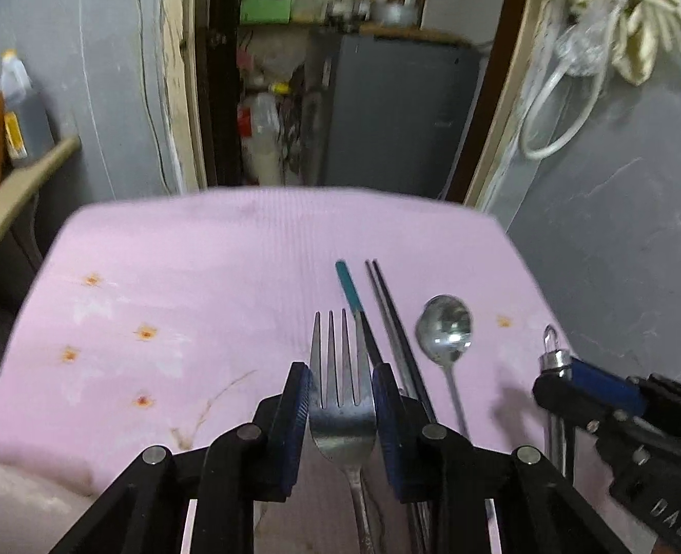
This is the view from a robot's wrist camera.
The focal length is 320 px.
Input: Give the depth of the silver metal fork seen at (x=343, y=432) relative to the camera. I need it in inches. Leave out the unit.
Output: 4.1
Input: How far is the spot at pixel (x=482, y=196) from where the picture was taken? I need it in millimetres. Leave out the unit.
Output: 744
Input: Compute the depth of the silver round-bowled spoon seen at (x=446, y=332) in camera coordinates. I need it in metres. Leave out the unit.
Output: 0.194
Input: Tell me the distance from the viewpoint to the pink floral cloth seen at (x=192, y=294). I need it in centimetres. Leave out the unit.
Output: 20.3
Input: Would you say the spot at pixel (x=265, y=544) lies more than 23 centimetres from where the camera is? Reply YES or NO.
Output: NO
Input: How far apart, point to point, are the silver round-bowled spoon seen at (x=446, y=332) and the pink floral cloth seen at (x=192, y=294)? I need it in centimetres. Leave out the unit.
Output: 17.3
